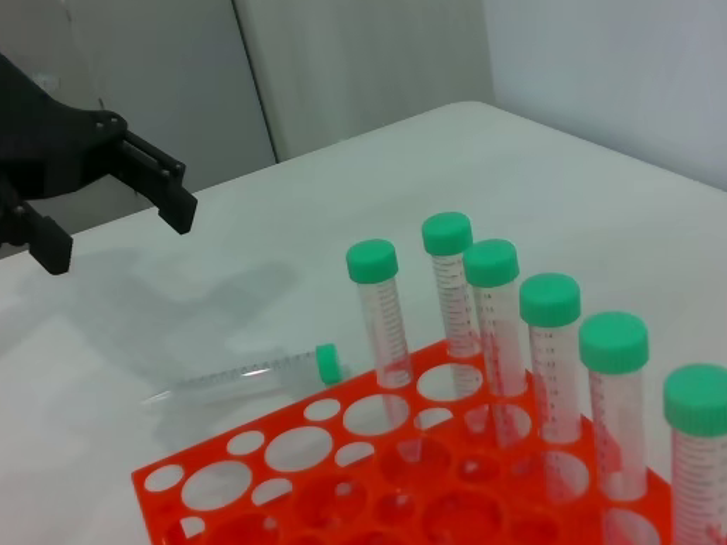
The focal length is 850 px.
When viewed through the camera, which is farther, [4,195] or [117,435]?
[117,435]

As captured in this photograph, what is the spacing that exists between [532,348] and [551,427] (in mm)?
39

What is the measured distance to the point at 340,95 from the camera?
68.42 inches

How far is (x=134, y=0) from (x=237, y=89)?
0.328 meters

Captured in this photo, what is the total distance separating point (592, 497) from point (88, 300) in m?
0.445

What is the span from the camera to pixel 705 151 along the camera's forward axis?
62.2cm

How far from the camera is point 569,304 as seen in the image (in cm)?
29.5

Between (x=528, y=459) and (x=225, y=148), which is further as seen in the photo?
(x=225, y=148)

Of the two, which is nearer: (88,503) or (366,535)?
(366,535)

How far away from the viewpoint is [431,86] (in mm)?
1381

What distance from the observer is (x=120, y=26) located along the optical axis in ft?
6.777

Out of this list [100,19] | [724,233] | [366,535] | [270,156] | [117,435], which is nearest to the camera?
[366,535]

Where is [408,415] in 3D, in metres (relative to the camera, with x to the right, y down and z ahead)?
(0.020, 0.063, 0.376)

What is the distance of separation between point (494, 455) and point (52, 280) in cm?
45.5

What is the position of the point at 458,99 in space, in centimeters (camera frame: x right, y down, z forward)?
(14.5, -26.6, 131.6)

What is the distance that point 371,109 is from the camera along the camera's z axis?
162.9 centimetres

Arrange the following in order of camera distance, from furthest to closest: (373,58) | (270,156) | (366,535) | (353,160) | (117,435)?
(270,156), (373,58), (353,160), (117,435), (366,535)

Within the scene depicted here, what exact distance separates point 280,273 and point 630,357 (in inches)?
15.37

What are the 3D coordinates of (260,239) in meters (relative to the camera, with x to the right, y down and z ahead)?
(-0.083, -0.027, 0.687)

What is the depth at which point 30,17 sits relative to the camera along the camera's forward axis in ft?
6.574

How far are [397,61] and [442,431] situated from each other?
3.848 ft

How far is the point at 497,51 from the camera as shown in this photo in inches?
32.85

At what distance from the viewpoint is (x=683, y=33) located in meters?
0.600
